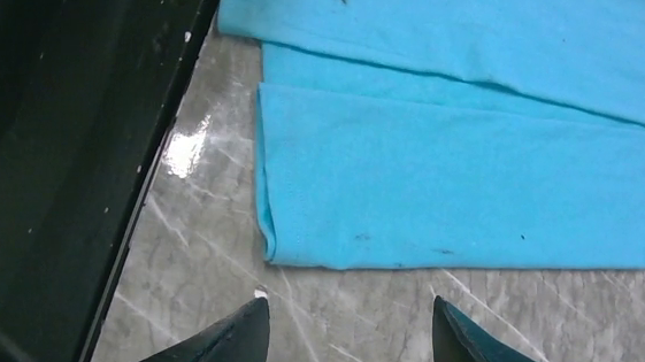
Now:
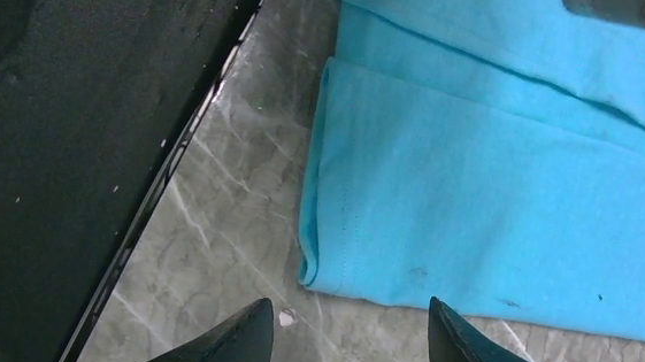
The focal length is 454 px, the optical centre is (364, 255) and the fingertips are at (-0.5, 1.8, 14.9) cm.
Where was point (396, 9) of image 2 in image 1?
[304, 39]
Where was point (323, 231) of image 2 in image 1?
[276, 215]
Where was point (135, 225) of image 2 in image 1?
[126, 238]
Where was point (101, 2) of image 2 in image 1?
[75, 73]
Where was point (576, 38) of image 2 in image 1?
[453, 37]
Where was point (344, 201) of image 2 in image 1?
[289, 189]
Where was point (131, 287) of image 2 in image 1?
[129, 287]
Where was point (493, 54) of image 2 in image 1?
[388, 60]
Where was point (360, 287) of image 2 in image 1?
[315, 256]
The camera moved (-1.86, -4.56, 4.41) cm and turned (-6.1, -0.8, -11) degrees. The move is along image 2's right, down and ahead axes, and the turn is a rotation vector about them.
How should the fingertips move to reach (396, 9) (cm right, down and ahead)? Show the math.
In image 1: (304, 39)
Lens distortion: small
Corrected for the turn = (304, 39) rotated by (6.1, 0.8, 11) degrees = (357, -31)
Parallax in y = -31 - 9 = -40 px
Pixels from centre = -31 - 255 = -286 px
Depth = (focal length * move down - pixels from centre * move ahead) / parallax = (454 * (-4.56) - (-286) * 4.41) / (-40) = (-2070.24 - (-1261.26)) / (-40) = -808.98 / (-40) = 20.2 cm
Right of the camera = (x - centre x) * depth / focal length = (396 - 364) * 20.2 / 454 = 1.4 cm
Down from the camera = (y - centre y) * depth / focal length = (9 - 255) * 20.2 / 454 = -10.9 cm
From the fingertips = (right, down, depth) - fingertips = (1.4, -10.9, 20.2) - (-0.5, 1.8, 14.9) = (1.9, -12.7, 5.3) cm
If I closed now, would that point be between the fingertips? no
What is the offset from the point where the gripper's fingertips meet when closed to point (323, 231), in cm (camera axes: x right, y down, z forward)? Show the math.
In image 1: (276, 215)
Lens distortion: small
Corrected for the turn = (276, 215) rotated by (6.1, 0.8, 11) degrees = (295, 150)
Parallax in y = 150 - 231 = -81 px
Pixels from centre = 150 - 255 = -105 px
Depth = (focal length * move down - pixels from centre * move ahead) / parallax = (454 * (-4.56) - (-105) * 4.41) / (-81) = (-2070.24 - (-463.05)) / (-81) = -1607.19 / (-81) = 19.8 cm
Right of the camera = (x - centre x) * depth / focal length = (323 - 364) * 19.8 / 454 = -1.8 cm
Down from the camera = (y - centre y) * depth / focal length = (231 - 255) * 19.8 / 454 = -1.0 cm
From the fingertips = (right, down, depth) - fingertips = (-1.8, -1.0, 19.8) - (-0.5, 1.8, 14.9) = (-1.3, -2.8, 4.9) cm
If I closed now, would that point be between the fingertips? no
